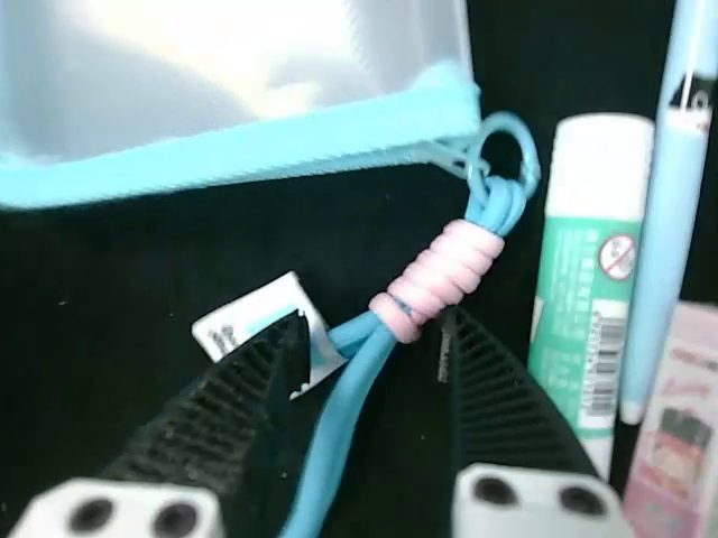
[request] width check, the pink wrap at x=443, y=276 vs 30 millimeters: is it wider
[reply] no
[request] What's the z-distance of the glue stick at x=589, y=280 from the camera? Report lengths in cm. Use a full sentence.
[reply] The camera is separated from the glue stick at x=589, y=280 by 11.7 centimeters.
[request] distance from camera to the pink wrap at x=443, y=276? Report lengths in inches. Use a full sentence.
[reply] Along the camera's viewing axis, the pink wrap at x=443, y=276 is 5.1 inches out.
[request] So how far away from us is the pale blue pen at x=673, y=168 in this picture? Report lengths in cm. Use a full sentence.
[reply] The z-distance from the camera to the pale blue pen at x=673, y=168 is 11.8 centimeters.
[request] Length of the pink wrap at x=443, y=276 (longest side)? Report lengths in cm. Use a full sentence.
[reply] Along its longest axis, the pink wrap at x=443, y=276 measures 3.4 centimeters.
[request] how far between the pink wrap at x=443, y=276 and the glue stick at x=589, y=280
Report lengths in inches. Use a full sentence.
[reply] The glue stick at x=589, y=280 lies at a distance from the pink wrap at x=443, y=276 of about 1.3 inches.
